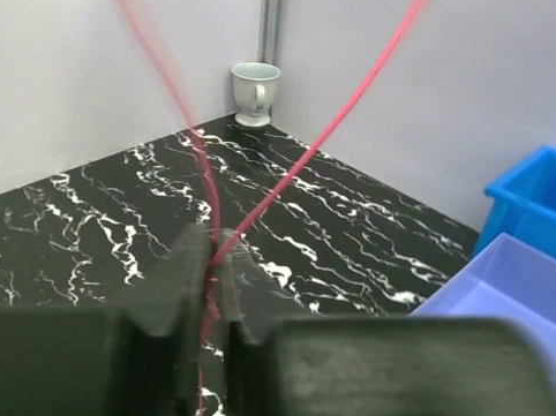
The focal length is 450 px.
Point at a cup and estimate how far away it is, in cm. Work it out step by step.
Position in the image: (255, 80)
Endpoints: (255, 62), (255, 127)
Size in pixels = 127 - 62 = 65 px
Physical size: about 11.7 cm
Depth = focal length * physical size / size in pixels = 450 * 11.7 / 65 = 81.0 cm
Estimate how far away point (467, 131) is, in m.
0.617
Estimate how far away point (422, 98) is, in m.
0.649
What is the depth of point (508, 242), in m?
0.466
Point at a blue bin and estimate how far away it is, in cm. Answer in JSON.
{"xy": [521, 198], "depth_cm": 45.5}
